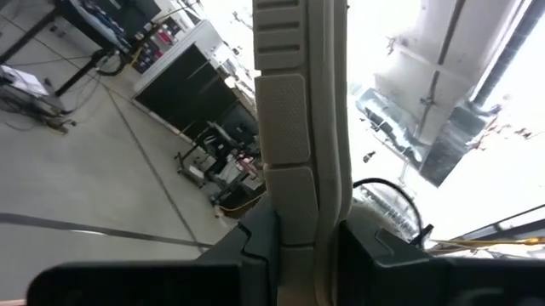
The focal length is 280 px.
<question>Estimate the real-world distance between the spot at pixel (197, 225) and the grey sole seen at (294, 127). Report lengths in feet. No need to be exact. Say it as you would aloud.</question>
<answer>eleven feet</answer>
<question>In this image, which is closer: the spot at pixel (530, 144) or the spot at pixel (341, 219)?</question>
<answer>the spot at pixel (341, 219)</answer>
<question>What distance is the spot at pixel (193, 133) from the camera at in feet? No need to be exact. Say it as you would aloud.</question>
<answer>sixteen feet</answer>
